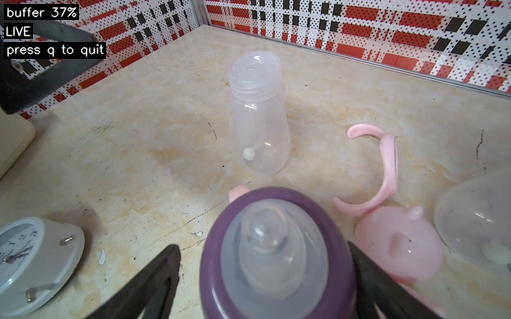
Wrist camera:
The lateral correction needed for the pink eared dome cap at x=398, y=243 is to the right.
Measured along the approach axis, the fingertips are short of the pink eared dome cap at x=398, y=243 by 51 millimetres.
